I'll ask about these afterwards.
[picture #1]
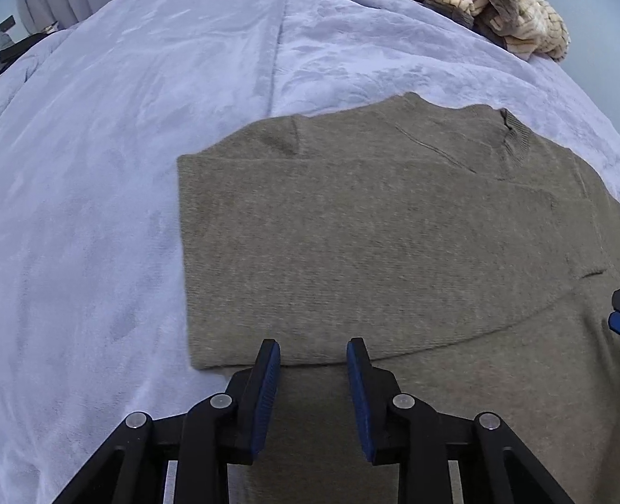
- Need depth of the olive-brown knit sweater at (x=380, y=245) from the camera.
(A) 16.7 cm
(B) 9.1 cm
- A
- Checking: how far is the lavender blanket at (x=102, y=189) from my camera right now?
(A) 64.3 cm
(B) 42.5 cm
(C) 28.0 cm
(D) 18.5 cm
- D
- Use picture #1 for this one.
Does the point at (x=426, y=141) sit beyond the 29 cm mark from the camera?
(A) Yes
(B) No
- B
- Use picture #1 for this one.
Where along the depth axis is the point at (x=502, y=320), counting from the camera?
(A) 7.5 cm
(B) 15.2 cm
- B
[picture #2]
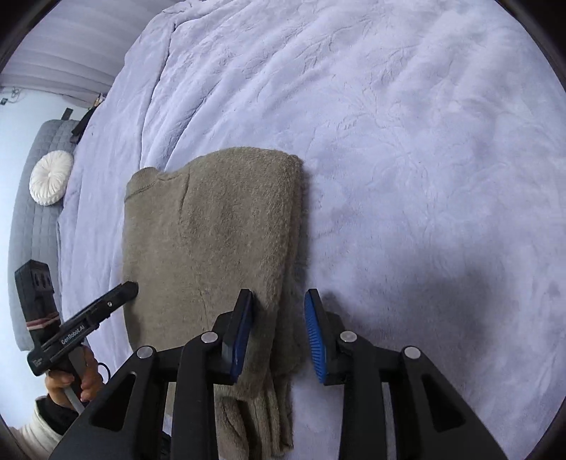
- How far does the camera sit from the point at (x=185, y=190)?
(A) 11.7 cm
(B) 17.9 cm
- B
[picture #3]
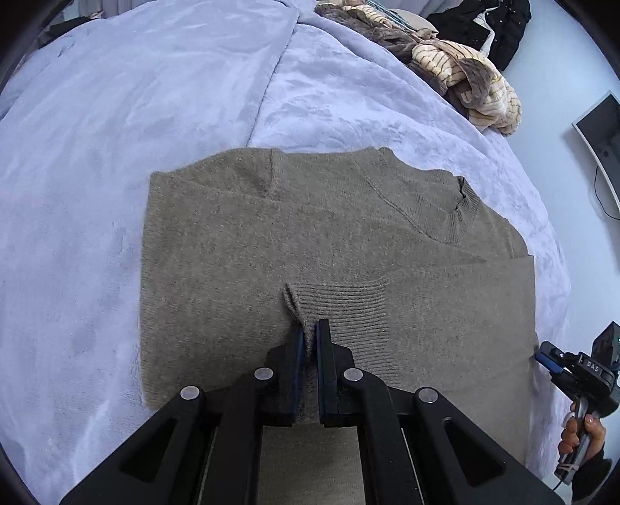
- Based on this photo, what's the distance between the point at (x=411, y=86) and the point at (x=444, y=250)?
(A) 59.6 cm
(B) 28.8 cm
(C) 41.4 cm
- B
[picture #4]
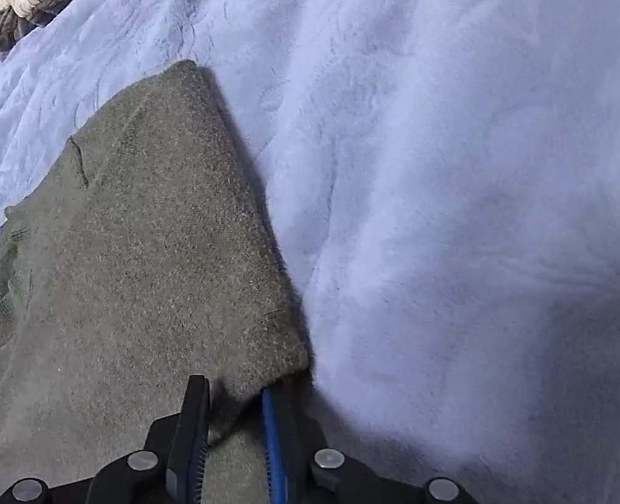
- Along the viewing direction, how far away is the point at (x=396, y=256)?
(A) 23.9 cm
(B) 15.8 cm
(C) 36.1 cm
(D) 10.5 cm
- D
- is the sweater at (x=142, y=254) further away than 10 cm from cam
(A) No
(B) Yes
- B
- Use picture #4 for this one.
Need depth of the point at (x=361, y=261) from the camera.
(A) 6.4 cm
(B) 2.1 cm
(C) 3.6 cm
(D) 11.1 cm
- D
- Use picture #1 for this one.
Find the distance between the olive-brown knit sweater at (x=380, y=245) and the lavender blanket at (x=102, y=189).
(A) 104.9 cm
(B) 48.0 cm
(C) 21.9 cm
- C
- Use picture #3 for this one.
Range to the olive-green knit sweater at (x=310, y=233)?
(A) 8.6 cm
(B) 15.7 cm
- B
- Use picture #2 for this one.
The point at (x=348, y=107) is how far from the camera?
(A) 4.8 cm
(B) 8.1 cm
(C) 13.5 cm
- C
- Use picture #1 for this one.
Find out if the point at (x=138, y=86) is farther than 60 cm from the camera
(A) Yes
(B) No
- B
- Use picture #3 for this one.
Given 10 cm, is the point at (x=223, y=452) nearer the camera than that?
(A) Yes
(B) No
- A
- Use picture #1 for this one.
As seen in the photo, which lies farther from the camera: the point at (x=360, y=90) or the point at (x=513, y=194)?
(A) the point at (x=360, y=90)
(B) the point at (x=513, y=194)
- A
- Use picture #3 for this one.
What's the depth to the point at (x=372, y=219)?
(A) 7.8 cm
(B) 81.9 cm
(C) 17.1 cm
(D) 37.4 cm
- C
